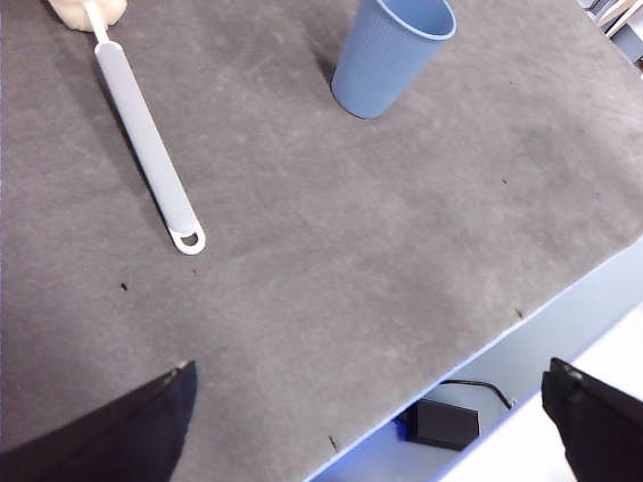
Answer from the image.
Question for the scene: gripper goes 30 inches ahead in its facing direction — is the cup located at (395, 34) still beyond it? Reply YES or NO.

NO

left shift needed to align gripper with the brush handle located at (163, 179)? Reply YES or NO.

YES

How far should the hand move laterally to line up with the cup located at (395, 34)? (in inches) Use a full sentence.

Lining my fingers up with the cup located at (395, 34) takes a sideways move of 0.7 inches right.

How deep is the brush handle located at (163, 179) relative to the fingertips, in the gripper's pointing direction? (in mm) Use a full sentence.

Along the gripper's pointing direction, the brush handle located at (163, 179) lies ahead of the fingertips by 228 millimeters.

